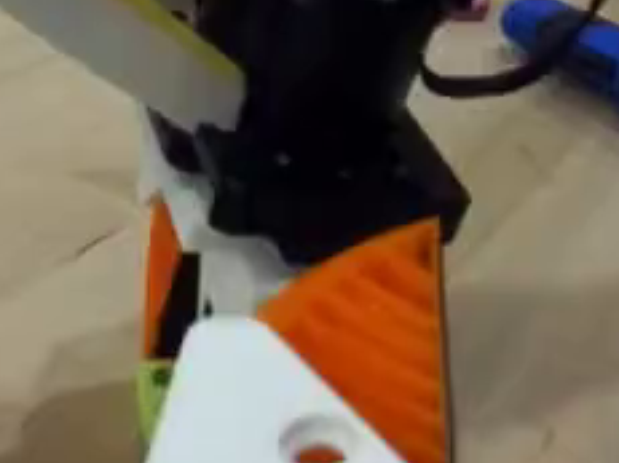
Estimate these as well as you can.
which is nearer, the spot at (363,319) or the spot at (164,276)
spot at (363,319)
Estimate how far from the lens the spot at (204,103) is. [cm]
24
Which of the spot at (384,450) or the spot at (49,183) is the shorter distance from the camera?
spot at (384,450)
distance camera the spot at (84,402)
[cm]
37
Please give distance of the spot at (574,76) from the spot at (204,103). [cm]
39
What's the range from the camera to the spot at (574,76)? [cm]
58
